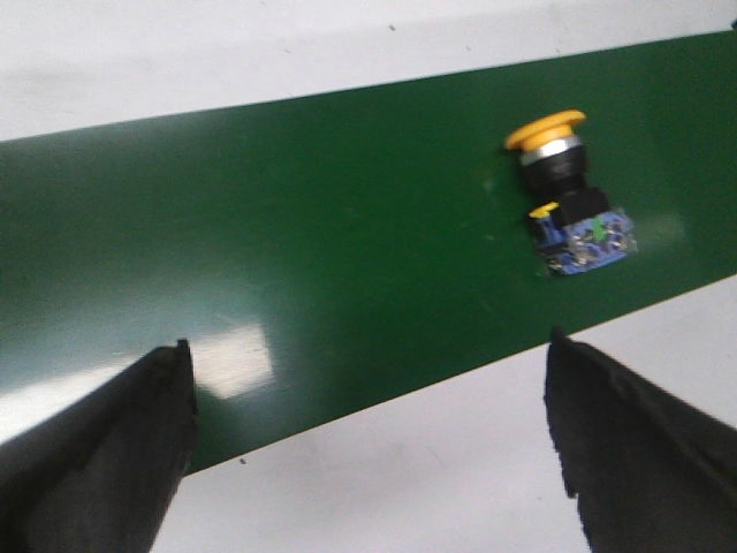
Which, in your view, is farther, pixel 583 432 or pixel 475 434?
pixel 475 434

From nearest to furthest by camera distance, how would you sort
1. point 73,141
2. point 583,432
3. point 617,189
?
point 583,432
point 73,141
point 617,189

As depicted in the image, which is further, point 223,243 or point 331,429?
point 331,429

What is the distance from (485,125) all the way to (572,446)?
0.659ft

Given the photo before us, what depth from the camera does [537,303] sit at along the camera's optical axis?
271 millimetres

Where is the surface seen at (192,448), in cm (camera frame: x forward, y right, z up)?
(11.6, -3.6, -4.0)

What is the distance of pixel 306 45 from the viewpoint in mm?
331

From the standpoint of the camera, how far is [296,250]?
0.794 feet

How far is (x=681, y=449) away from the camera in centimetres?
7.5

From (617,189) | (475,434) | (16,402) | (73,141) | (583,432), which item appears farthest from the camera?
(475,434)

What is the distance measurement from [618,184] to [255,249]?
18.8 centimetres

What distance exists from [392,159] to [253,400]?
12.2 centimetres

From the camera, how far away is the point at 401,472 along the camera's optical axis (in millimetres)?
306

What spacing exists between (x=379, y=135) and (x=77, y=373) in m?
0.158

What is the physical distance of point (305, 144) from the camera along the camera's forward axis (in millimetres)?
252

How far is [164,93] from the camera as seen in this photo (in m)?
0.300

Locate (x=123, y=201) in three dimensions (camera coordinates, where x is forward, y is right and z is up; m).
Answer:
(0.226, -0.097, 0.021)

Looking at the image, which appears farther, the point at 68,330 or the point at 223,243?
the point at 223,243

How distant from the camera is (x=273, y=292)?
236mm

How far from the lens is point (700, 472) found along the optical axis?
0.070 metres

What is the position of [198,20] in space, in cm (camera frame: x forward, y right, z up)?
(31.5, -9.4, 12.8)

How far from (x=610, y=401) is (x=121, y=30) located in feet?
0.998
